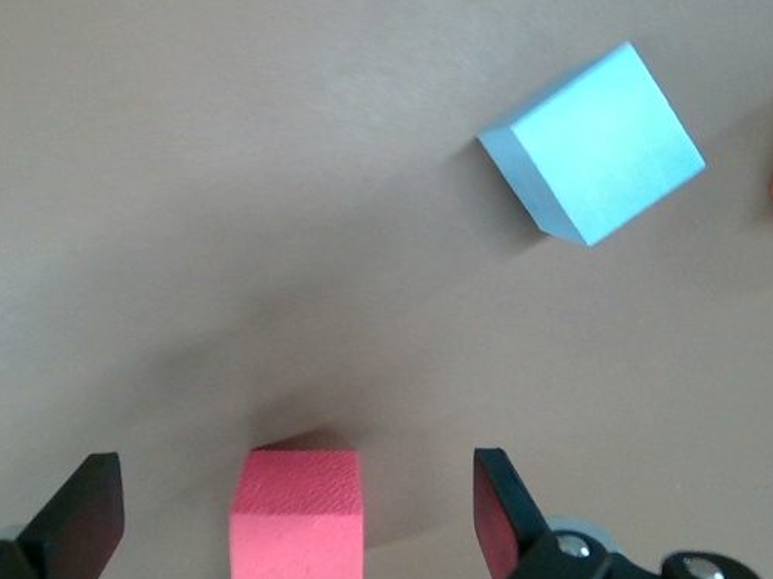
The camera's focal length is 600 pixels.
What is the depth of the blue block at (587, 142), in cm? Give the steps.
Actual size: about 6.3 cm
Edges: (553, 88), (634, 216)
Size in pixels = sqrt((634 - 553)^2 + (216 - 88)^2) = 151 px
Depth = focal length * actual size / size in pixels = 600 * 6.3 / 151 = 25.0 cm
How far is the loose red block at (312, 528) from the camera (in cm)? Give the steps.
Actual size: about 5.9 cm
Edges: (230, 528), (362, 528)
Size in pixels = 362 - 230 = 132 px
Depth = focal length * actual size / size in pixels = 600 * 5.9 / 132 = 26.8 cm
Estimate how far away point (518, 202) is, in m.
0.303
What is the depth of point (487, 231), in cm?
30.4
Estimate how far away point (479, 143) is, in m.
0.298
